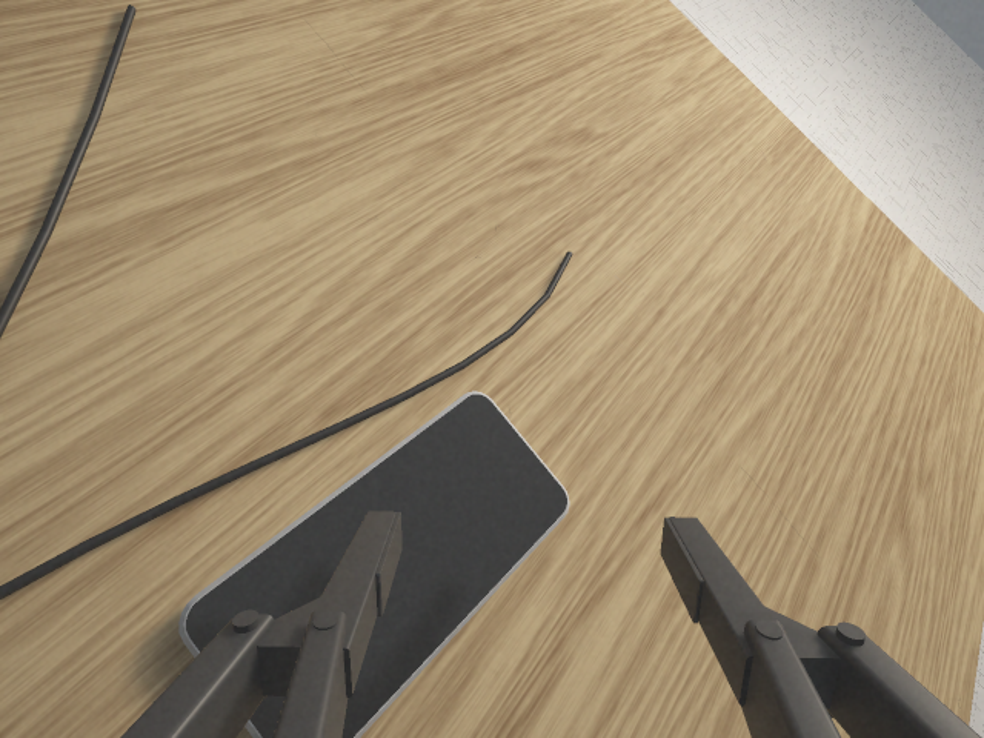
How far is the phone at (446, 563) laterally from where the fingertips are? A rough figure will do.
Left: 3 centimeters

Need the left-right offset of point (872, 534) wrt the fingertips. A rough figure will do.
Right: 21 centimeters

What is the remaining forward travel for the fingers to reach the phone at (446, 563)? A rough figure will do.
5 centimeters

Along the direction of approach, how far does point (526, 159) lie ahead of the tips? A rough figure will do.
23 centimeters

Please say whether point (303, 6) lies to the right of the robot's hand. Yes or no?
No

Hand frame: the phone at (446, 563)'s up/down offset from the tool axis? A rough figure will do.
Down: 5 centimeters

